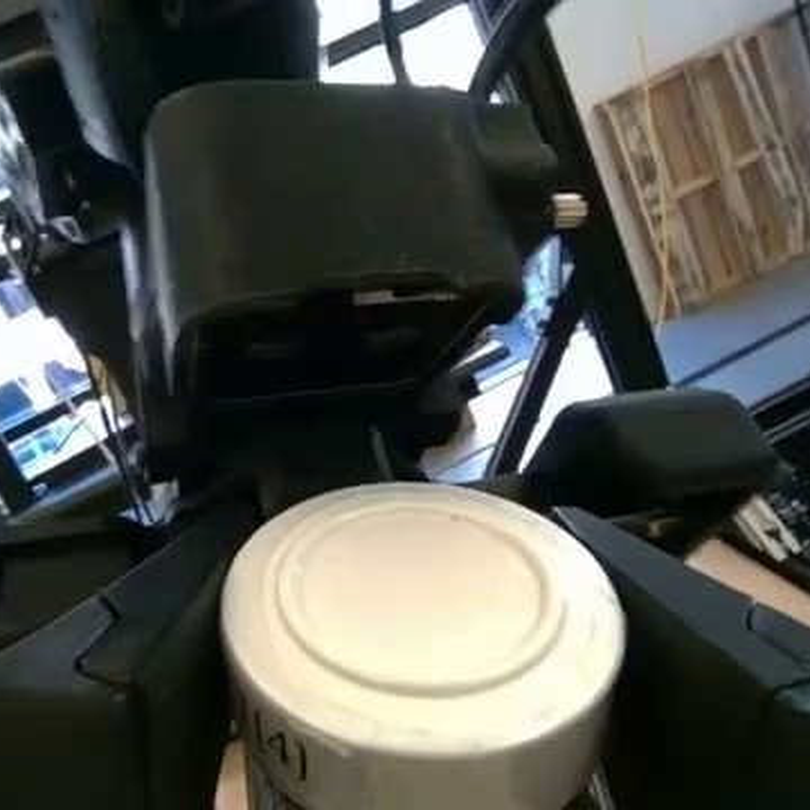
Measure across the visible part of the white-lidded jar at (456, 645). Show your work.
True size ≈ 4.2 cm
Edge pixels: (223, 645), (626, 645)
Size in the image = 626 - 223 = 403 px
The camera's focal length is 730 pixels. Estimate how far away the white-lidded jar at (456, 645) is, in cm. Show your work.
Depth = focal length × true size / size in the image = 730 × 4.2 / 403 = 7.6 cm
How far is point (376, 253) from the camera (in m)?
0.096
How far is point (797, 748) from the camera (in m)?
0.056
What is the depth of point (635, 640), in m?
0.079
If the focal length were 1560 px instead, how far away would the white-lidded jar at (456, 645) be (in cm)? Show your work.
Depth = focal length × true size / size in the image = 1560 × 4.2 / 403 = 16.3 cm
